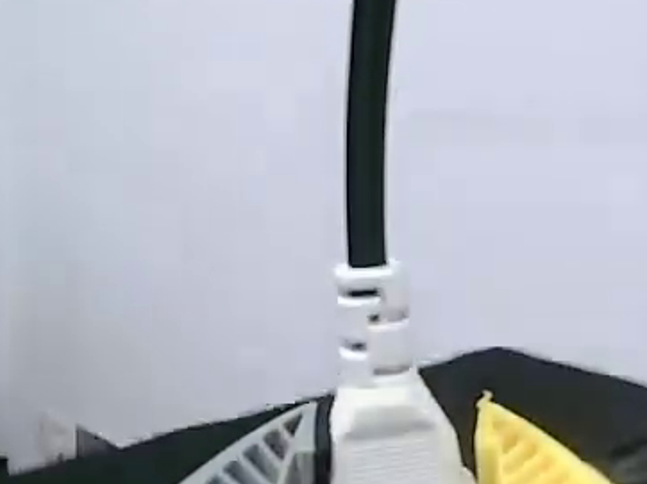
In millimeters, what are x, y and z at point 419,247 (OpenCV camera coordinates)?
(97, 5, 820)

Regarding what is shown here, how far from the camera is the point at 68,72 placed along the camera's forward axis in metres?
1.161

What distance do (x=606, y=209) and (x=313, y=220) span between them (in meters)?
0.333

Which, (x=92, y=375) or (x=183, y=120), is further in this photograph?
(x=92, y=375)

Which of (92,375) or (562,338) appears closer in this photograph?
(562,338)

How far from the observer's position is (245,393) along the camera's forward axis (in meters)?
1.005

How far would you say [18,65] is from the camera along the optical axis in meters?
1.236

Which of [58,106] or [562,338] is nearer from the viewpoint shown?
[562,338]

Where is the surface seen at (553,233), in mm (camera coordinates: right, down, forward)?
(208, -8, 723)

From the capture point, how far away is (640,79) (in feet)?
2.178

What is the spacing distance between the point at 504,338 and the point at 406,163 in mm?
201

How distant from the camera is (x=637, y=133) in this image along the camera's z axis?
668mm

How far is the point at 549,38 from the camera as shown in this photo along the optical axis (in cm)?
71.3

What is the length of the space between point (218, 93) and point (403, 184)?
0.278 m

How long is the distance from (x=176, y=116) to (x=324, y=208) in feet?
0.848

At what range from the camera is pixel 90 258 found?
1178 millimetres

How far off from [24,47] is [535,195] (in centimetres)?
82.4

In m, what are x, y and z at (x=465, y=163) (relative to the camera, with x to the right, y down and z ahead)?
(0.136, -0.076, 0.775)

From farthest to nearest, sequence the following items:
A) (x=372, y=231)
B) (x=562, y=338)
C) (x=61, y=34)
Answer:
(x=61, y=34)
(x=562, y=338)
(x=372, y=231)

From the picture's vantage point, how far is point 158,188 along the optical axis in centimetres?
106.7

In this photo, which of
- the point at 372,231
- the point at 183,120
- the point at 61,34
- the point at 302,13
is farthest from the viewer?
the point at 61,34

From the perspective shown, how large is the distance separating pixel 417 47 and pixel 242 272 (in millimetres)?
348

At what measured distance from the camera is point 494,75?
74.9 centimetres
